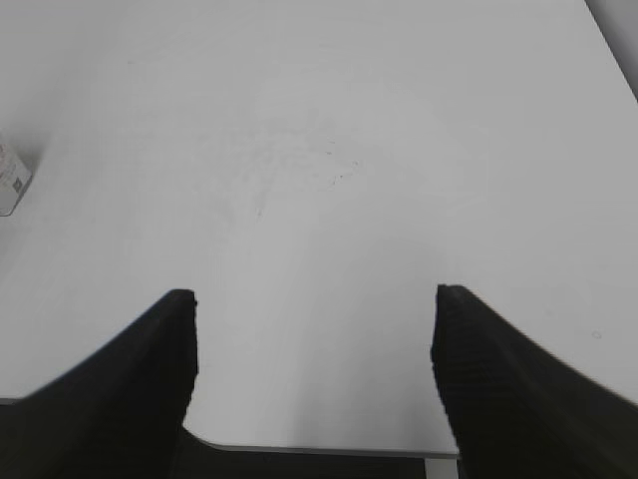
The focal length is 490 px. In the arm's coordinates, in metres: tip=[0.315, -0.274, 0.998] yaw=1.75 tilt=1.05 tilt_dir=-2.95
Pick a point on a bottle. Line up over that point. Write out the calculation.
Bottle: pixel (11, 186)
Going straight down, the gripper lands: below the picture
Error right in the picture ≈ -0.266 m
Error up in the picture ≈ 0.233 m
Picture right, in the arm's axes = (cos(yaw), sin(yaw)) = (cos(1.75), sin(1.75)) = (-0.178, 0.984)
Picture up, in the arm's axes = (-sin(yaw), cos(yaw)) = (-0.984, -0.178)
Move = error right × picture right + error up × picture up = -0.266 × (-0.178, 0.984) + 0.233 × (-0.984, -0.178) = (-0.182, -0.303) m
Goal = tip + move = (0.315, -0.274) + (-0.182, -0.303) = (0.133, -0.577) m
Distance to move = √((-0.182)² + (-0.303)²) = 0.353 m
Already lined up (within 0.02 m)? 0.353 ≥ 0.02, so no
